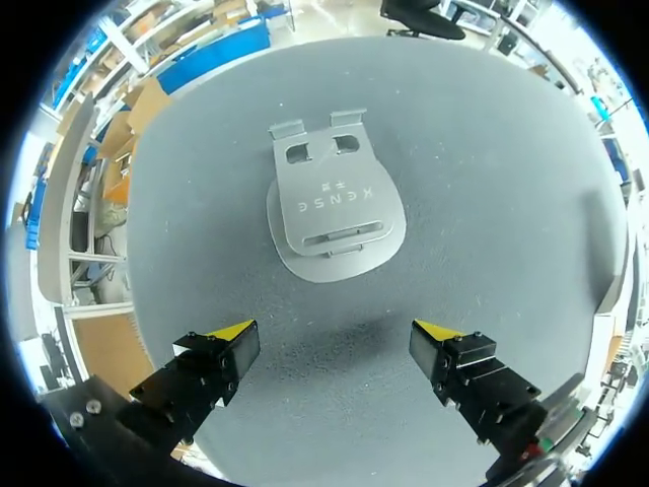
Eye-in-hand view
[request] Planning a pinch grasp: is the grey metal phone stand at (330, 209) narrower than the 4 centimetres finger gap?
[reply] No.
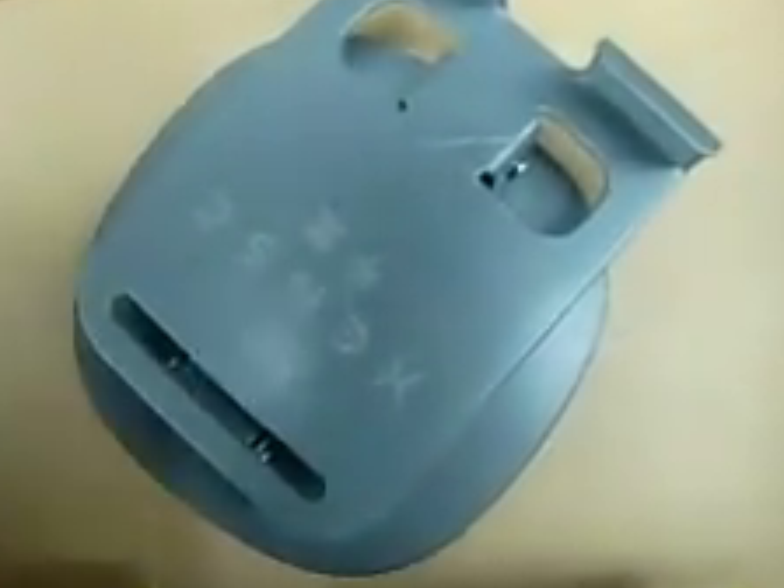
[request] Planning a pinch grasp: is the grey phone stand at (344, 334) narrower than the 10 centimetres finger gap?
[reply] Yes.
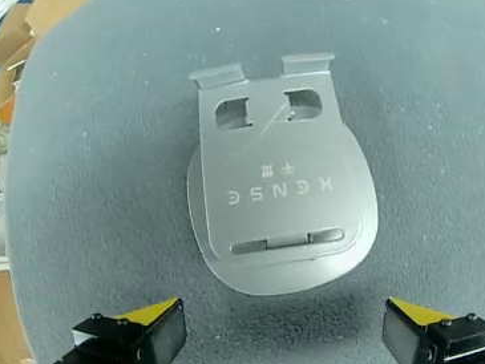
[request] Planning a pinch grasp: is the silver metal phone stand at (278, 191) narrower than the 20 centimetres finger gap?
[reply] Yes.
